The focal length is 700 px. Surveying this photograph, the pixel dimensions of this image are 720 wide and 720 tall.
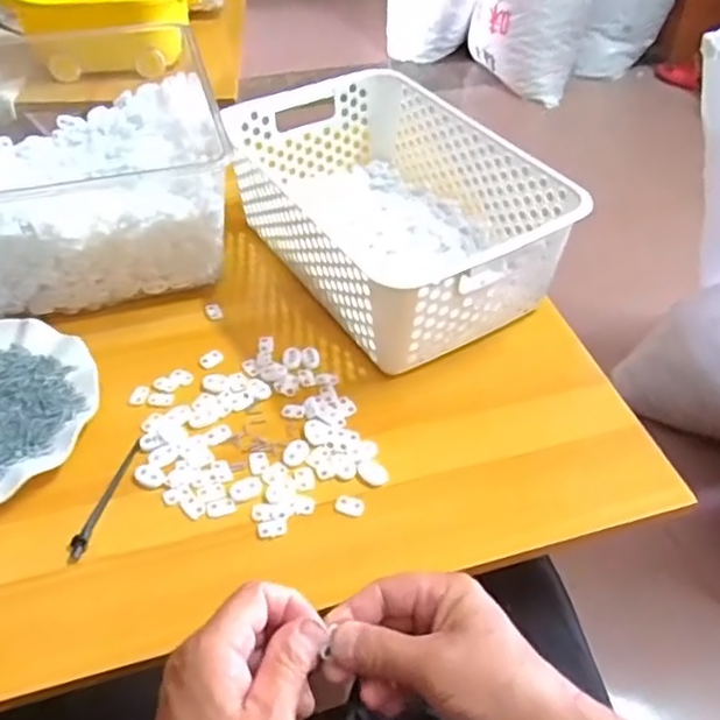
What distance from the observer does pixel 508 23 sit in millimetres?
1897

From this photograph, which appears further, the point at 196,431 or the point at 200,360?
the point at 200,360

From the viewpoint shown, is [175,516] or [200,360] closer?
[175,516]

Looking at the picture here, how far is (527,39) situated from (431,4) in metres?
0.335

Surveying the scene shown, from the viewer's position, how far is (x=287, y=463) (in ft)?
1.686

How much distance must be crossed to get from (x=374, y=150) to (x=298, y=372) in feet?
1.000

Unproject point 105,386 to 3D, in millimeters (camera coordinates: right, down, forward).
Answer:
(-206, 21, 569)

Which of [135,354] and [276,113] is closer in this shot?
[135,354]

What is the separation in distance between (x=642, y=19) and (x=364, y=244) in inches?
68.45

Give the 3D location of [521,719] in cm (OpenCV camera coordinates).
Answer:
(7.6, 17.0, 33.2)

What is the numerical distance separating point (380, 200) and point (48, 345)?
13.40 inches

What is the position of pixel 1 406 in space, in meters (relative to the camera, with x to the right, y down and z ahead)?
(-0.274, 0.035, 0.537)

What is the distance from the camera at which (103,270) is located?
59.7 cm

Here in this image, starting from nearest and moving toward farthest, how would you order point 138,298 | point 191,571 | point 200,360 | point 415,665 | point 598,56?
point 415,665 → point 191,571 → point 200,360 → point 138,298 → point 598,56

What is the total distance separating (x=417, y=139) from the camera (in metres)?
0.717

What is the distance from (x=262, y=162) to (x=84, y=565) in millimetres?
419

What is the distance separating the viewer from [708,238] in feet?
3.692

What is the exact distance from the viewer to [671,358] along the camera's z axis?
1.128m

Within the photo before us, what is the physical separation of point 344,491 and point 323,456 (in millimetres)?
32

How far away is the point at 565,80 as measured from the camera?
1986mm

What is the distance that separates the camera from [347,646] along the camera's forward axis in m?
0.371

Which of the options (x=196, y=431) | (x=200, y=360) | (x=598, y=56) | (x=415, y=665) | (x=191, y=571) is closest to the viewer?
(x=415, y=665)

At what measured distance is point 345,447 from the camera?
522mm
